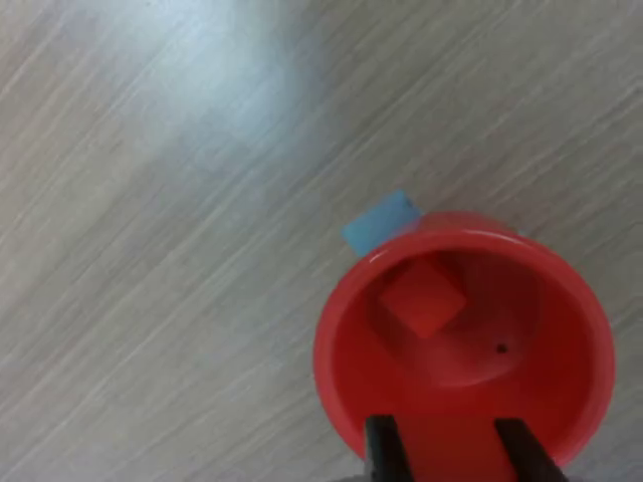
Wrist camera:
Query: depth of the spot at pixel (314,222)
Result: The depth is 27.4cm.
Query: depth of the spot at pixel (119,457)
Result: The depth is 32.1cm.
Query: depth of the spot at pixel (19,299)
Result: The depth is 30.9cm.
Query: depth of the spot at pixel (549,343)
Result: The depth is 24.6cm.
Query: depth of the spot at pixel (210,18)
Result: The depth is 26.1cm.
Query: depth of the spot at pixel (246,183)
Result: The depth is 27.5cm.
